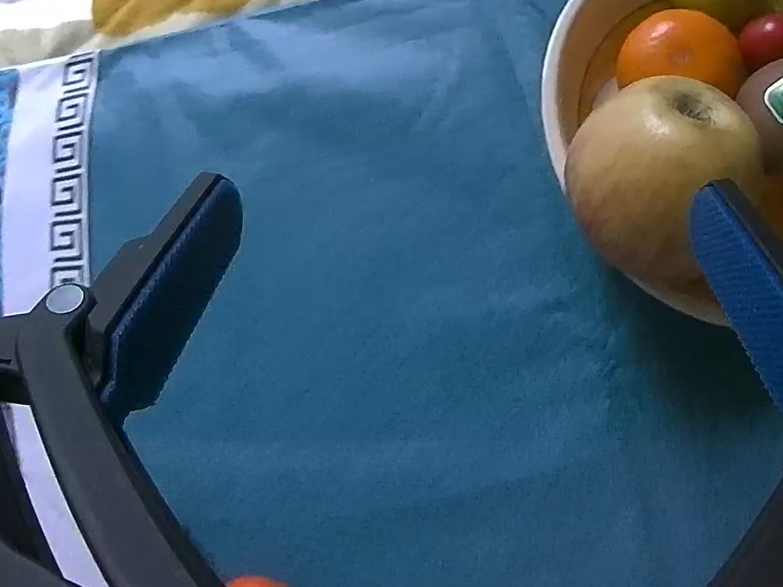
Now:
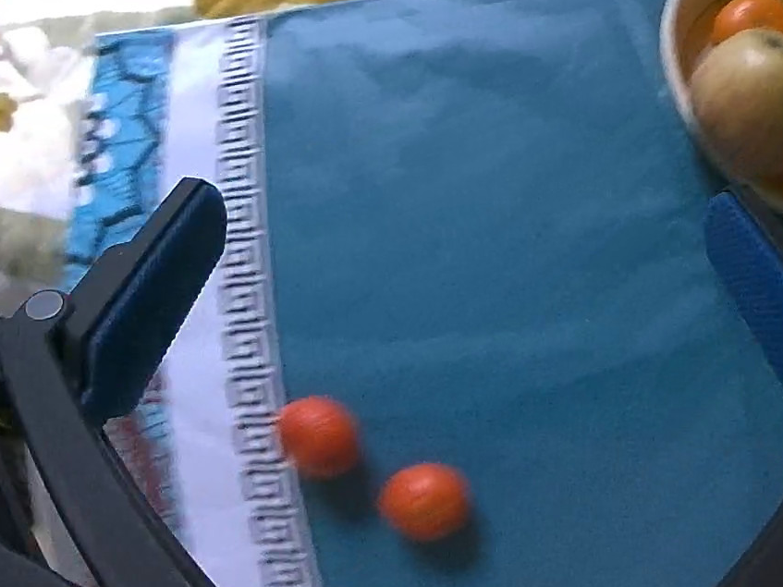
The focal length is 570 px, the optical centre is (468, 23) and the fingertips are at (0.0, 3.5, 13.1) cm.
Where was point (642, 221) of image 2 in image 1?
[515, 315]
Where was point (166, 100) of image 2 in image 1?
[6, 153]
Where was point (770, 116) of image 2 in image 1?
[668, 220]
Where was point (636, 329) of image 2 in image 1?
[504, 448]
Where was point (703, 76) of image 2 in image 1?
[578, 150]
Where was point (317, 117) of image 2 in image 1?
[139, 178]
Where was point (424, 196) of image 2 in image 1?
[249, 279]
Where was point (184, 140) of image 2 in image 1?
[19, 201]
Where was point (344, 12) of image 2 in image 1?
[182, 44]
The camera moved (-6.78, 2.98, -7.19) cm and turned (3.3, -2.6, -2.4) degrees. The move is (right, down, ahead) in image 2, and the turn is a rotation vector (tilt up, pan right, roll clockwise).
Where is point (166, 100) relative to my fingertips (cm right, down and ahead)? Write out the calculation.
Same point in image 1: (6, 153)
Lens distortion: too large to triangulate
Depth ≈ 31.9 cm
Right of the camera ≈ -18.9 cm
Down from the camera ≈ 4.8 cm
From the fingertips = (right, down, depth) - fingertips = (-18.9, 4.8, 31.9) - (0.0, 3.5, 13.1) = (-18.9, 1.3, 18.8) cm
Between the fingers? no
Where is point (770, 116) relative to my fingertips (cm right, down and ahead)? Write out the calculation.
Same point in image 1: (668, 220)
Lens distortion: large, but it has little effect on this depth
Without the rotation = (668, 220) rotated by (-3.3, 2.6, 2.4) degrees = (693, 270)
Disparity in y = 270 - 116 = 154 px
Pixels from centre = 270 - 23 = 247 px
Depth = (focal length * move down - pixels from centre * move ahead) / disparity = (570 * 2.98 - 247 * (-7.19)) / 154 = (1698.6 - (-1775.93)) / 154 = 3474.53 / 154 = 22.6 cm
Right of the camera ≈ 13.5 cm
Down from the camera ≈ 4.1 cm
From the fingertips = (right, down, depth) - fingertips = (13.5, 4.1, 22.6) - (0.0, 3.5, 13.1) = (13.5, 0.6, 9.5) cm
Between the fingers? no
